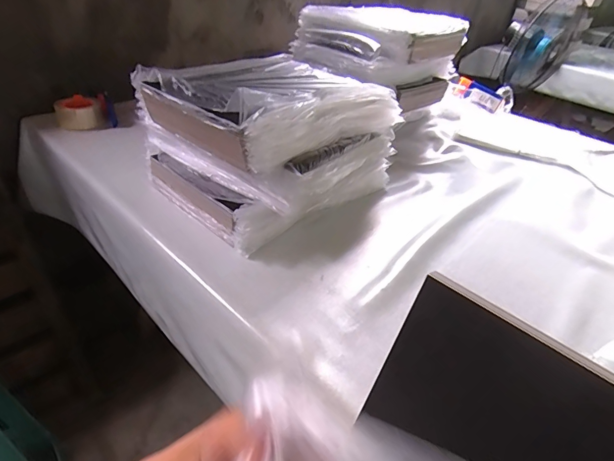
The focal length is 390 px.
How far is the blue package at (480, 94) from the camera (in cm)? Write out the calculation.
Opposite edges: (450, 80), (503, 105)
Real size ≈ 18.6 cm
Apparent size = sqrt((503 - 450)^2 + (105 - 80)^2) = 59 px
Distance from the camera = focal length * real size / apparent size = 390 * 18.6 / 59 = 122.9 cm
